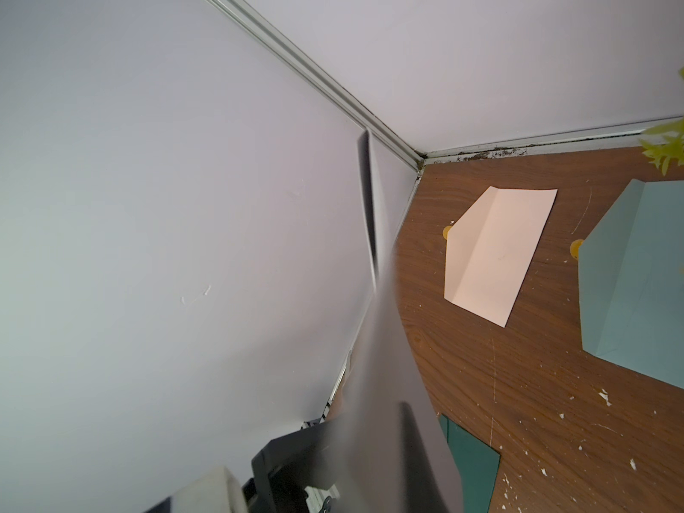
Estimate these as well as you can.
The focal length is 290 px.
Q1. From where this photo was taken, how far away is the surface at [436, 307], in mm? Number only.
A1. 561

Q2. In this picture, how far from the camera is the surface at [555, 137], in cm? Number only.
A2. 47.9

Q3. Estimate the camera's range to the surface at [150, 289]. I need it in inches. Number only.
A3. 22.9

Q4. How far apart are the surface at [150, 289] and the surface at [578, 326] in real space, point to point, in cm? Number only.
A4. 71.1

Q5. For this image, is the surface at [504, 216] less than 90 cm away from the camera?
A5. Yes.

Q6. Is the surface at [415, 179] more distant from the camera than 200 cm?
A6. No.

